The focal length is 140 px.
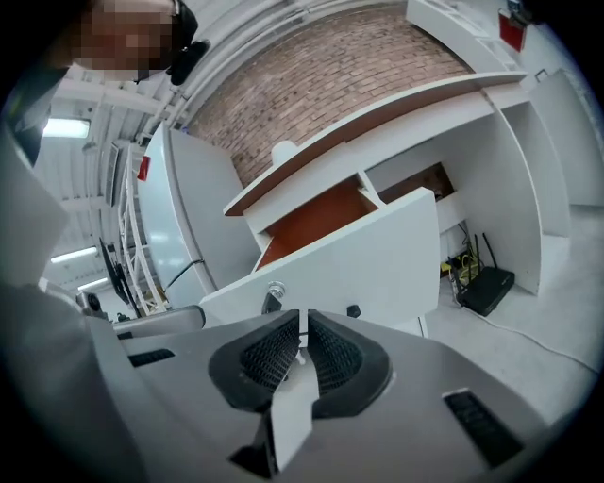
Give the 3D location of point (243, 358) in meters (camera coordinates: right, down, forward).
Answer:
(-0.025, 0.050, 0.048)

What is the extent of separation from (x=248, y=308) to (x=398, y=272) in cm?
16.2

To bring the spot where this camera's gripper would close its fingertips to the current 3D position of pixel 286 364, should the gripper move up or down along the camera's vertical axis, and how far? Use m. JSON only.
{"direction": "down", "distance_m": 0.032}

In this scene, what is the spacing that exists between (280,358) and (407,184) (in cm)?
90.7

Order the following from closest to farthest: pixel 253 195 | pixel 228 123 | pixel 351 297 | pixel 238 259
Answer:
1. pixel 351 297
2. pixel 253 195
3. pixel 238 259
4. pixel 228 123

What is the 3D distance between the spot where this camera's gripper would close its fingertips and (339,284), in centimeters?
4.4

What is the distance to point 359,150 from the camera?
0.904 feet

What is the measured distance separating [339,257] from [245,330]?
82 millimetres

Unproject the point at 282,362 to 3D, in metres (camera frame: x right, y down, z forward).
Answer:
(-0.013, 0.080, 0.075)

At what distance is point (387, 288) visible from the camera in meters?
0.117

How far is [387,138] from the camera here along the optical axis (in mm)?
250

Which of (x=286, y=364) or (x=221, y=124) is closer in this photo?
(x=286, y=364)

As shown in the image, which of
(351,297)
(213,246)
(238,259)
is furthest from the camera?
(238,259)

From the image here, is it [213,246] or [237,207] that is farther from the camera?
[213,246]

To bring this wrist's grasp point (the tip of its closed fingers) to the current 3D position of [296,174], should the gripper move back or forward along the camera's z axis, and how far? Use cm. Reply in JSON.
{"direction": "forward", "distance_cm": 21.3}

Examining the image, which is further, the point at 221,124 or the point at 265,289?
the point at 221,124

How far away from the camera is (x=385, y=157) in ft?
0.855

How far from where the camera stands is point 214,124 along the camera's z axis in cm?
102.0

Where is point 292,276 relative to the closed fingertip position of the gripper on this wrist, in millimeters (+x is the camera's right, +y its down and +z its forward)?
(-3, -21, 17)

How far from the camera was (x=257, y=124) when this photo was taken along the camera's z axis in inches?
34.81

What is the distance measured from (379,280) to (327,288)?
0.157ft

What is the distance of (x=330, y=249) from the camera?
108 mm

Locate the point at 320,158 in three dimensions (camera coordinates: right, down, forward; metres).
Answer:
(0.039, -0.185, 0.296)

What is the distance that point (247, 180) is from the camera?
3.241 ft

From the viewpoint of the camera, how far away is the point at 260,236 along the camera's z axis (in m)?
0.388

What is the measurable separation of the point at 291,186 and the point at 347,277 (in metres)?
0.276

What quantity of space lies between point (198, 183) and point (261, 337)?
2.631ft
